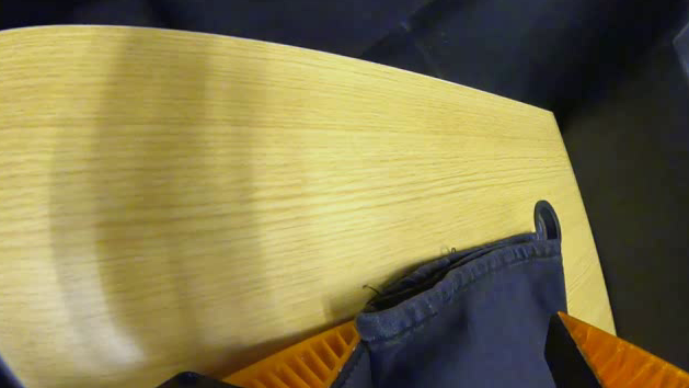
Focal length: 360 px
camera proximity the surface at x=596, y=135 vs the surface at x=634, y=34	The surface at x=634, y=34.
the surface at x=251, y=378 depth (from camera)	9.6 centimetres.
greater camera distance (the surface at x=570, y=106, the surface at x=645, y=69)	The surface at x=570, y=106.
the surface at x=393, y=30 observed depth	39.7 centimetres.
